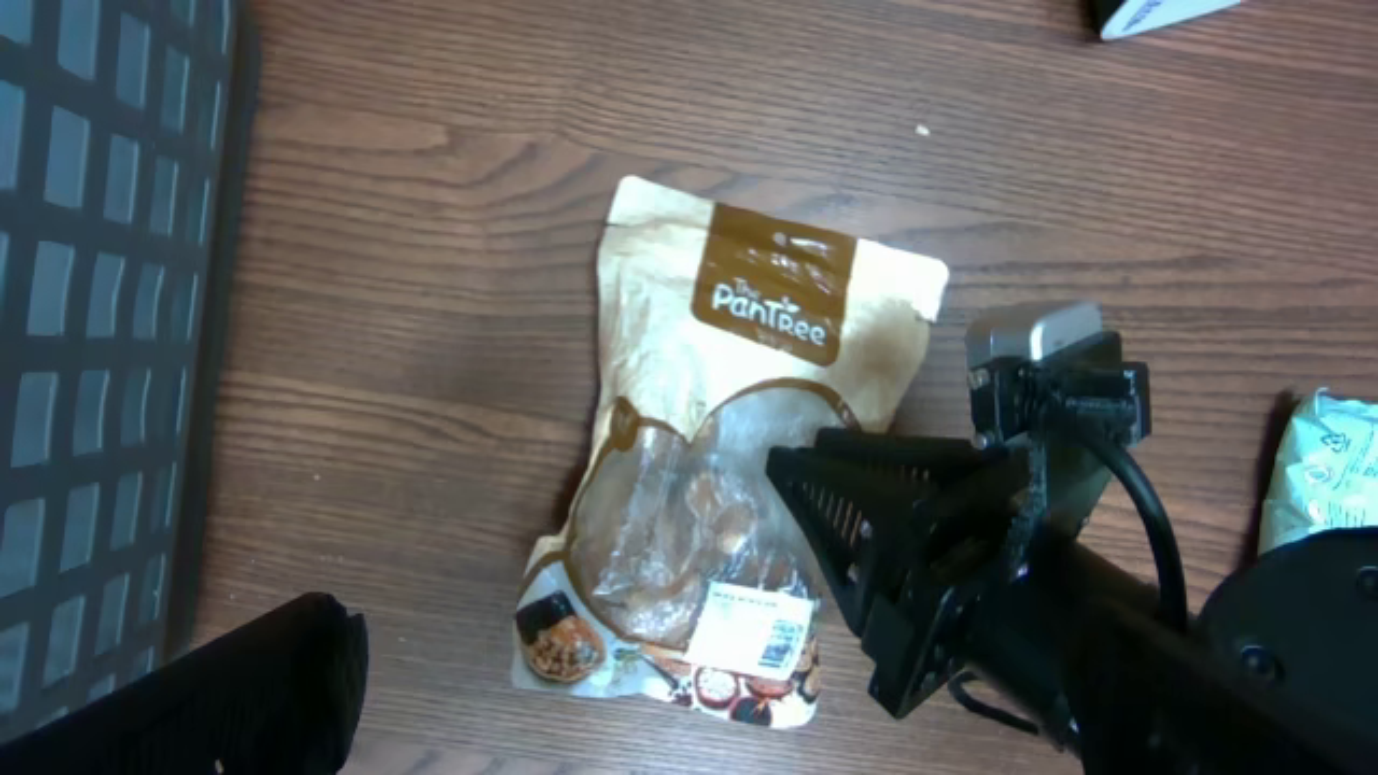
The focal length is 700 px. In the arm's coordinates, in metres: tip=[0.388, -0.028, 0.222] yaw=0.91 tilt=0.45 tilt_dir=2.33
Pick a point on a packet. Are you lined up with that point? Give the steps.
Packet: at (767, 313)
Spot straight below the gripper: (658, 462)
Offset right in the image ≈ 0.049 m
Offset up in the image ≈ 0.067 m
Image right, in the arm's axes = (cos(yaw), sin(yaw)) = (cos(0.91), sin(0.91)) = (0.614, 0.790)
Image up, in the arm's axes = (-sin(yaw), cos(yaw)) = (-0.790, 0.614)
Move = offset right · image right + offset up · image up = 0.049 · (0.614, 0.790) + 0.067 · (-0.790, 0.614) = (-0.023, 0.080) m
Target = tip + move = (0.388, -0.028) + (-0.023, 0.080) = (0.365, 0.052) m
Length of the move = √((-0.023)² + 0.080²) = 0.083 m
Lined up (within 0.02 m)? 0.083 ≥ 0.02, so no
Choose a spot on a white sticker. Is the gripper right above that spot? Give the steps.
White sticker: at (754, 621)
Spot straight below the gripper: (658, 462)
Offset right in the image ≈ 0.042 m
Offset up in the image ≈ -0.066 m
Image right, in the arm's axes = (cos(yaw), sin(yaw)) = (cos(0.91), sin(0.91)) = (0.614, 0.790)
Image up, in the arm's axes = (-sin(yaw), cos(yaw)) = (-0.790, 0.614)
Move = offset right · image right + offset up · image up = 0.042 · (0.614, 0.790) + (-0.066) · (-0.790, 0.614) = (0.078, -0.007) m
Target = tip + move = (0.388, -0.028) + (0.078, -0.007) = (0.466, -0.035) m
Length of the move = √(0.078² + (-0.007)²) = 0.078 m
Lined up (within 0.02 m)? 0.078 ≥ 0.02, so no
